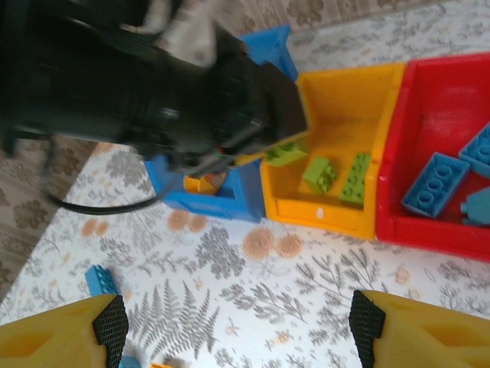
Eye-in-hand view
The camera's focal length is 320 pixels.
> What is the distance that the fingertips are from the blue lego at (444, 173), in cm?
roughly 29.6 cm
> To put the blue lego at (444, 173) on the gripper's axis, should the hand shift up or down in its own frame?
down
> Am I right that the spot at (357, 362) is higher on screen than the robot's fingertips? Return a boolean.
false
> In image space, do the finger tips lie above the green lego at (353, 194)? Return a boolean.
false
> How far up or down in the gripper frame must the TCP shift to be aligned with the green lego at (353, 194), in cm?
down by 8.2 cm
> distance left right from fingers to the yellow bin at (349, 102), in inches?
right by 5.6 in
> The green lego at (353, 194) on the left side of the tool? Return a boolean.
false
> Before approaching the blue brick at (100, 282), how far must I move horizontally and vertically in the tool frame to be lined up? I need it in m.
left by 0.193 m, then down by 0.244 m
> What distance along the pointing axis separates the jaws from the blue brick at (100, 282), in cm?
roughly 28.4 cm
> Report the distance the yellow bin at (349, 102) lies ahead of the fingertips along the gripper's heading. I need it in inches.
roughly 12.7 in
